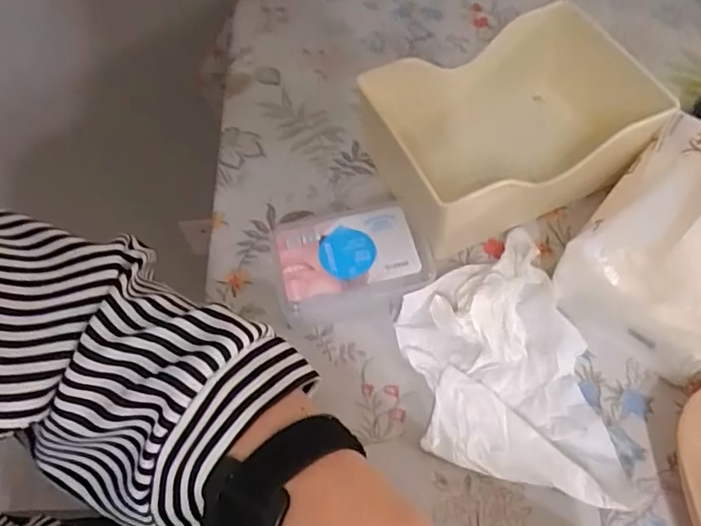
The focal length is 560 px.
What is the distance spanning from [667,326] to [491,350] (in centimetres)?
8.9

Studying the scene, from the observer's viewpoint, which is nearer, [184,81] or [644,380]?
[644,380]

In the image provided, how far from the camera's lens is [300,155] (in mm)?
412

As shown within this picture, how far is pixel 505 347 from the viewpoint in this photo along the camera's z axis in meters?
0.312

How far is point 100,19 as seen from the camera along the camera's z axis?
68.4cm

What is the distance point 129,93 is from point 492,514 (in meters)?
0.677

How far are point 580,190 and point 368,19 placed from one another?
0.787 ft

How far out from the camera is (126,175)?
0.833 metres

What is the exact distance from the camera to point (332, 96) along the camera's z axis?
17.11 inches

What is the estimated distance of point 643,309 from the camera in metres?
0.287

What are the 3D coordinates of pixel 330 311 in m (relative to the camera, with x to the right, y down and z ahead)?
(-0.012, 0.028, 0.328)

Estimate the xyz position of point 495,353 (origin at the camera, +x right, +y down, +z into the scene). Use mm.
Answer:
(82, 51, 317)

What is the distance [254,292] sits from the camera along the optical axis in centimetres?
35.8

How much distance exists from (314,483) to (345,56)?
356 mm

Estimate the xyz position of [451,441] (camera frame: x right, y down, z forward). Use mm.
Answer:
(53, 93, 294)

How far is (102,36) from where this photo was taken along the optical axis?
2.306 ft

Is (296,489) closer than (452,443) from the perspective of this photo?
Yes

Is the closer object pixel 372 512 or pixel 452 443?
pixel 372 512

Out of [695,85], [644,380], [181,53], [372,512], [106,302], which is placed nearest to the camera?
[372,512]

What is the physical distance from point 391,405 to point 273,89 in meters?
0.267

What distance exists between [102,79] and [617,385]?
2.364 feet

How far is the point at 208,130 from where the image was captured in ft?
2.256

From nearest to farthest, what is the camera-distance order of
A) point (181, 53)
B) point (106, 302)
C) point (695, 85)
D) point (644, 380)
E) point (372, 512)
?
point (372, 512) < point (106, 302) < point (644, 380) < point (695, 85) < point (181, 53)
